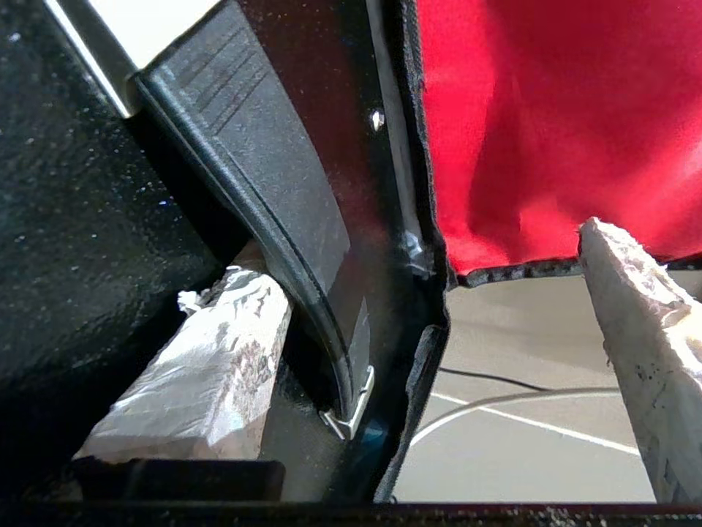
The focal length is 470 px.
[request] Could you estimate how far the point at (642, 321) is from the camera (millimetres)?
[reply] That's 87 mm.
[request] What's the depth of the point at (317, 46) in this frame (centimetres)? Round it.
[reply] Around 14 cm.
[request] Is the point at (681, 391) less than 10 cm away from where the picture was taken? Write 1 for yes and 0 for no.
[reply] 1
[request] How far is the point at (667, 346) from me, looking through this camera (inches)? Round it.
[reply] Approximately 3 in.
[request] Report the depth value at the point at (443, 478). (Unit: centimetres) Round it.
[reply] That's 60 cm.
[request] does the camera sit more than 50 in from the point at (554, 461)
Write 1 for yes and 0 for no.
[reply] 0
